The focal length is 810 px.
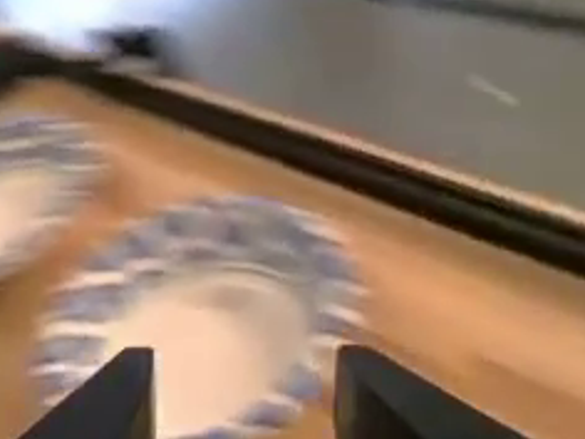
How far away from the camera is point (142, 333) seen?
49.0cm

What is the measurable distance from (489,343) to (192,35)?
211.8cm

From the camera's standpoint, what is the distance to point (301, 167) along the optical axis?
22.55 inches

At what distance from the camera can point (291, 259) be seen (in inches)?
18.89

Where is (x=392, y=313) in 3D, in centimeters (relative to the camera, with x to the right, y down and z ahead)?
(5.5, 5.4, 46.7)

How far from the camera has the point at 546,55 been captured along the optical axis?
1.984 metres

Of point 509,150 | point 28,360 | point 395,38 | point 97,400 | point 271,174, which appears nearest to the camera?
point 97,400

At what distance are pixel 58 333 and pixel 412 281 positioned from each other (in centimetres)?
20.9

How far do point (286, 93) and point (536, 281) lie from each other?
1.695m

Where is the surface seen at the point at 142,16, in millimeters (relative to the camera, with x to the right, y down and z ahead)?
(-492, -660, 2585)

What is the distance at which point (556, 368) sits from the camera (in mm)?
423

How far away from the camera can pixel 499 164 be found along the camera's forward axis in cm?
176.7

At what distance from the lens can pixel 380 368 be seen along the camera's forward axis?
0.099m

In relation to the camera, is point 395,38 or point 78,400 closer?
point 78,400

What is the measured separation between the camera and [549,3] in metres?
2.116

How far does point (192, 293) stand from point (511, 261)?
0.190 metres

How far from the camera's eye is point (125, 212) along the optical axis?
581 mm

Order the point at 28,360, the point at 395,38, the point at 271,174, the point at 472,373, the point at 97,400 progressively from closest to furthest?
the point at 97,400
the point at 472,373
the point at 28,360
the point at 271,174
the point at 395,38

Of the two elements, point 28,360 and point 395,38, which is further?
point 395,38

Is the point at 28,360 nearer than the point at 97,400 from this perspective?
No

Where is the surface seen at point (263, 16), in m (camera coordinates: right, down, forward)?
(-0.093, -0.601, 2.407)

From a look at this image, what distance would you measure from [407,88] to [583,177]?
49.9cm

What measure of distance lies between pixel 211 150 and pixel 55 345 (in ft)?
0.706
